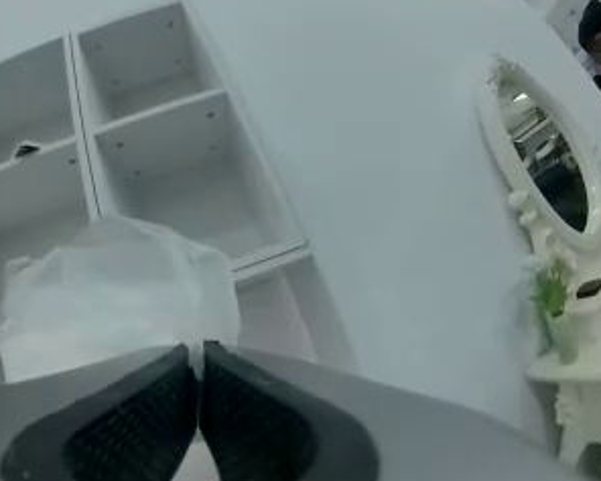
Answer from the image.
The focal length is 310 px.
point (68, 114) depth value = 61.6 cm
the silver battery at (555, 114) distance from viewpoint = not visible
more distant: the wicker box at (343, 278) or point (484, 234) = not in frame
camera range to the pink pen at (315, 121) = pink pen not visible
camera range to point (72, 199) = 55.4 cm
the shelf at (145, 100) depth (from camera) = 68.6 cm
